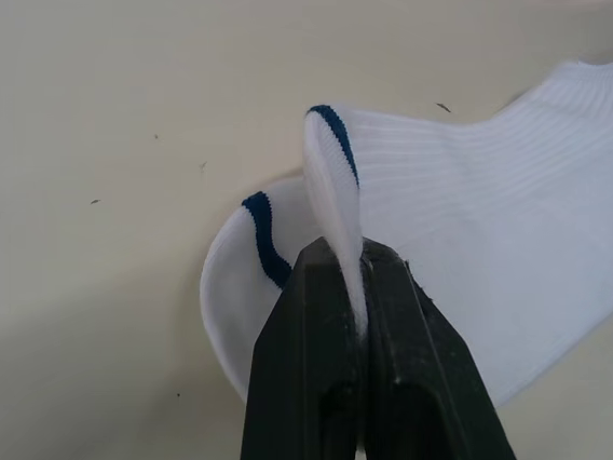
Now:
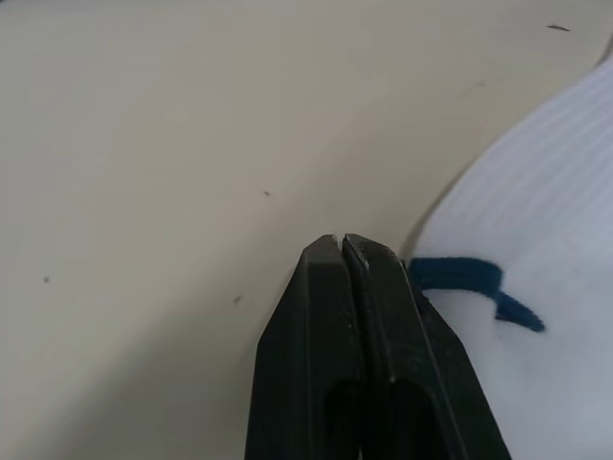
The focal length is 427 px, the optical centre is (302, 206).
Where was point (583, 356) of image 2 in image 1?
hidden
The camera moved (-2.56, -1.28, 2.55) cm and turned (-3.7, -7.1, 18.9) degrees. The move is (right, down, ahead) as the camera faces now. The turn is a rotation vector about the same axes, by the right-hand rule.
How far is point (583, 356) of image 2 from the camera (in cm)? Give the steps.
In image 1: hidden, so can't triangulate
Estimated depth ≈ 8.7 cm
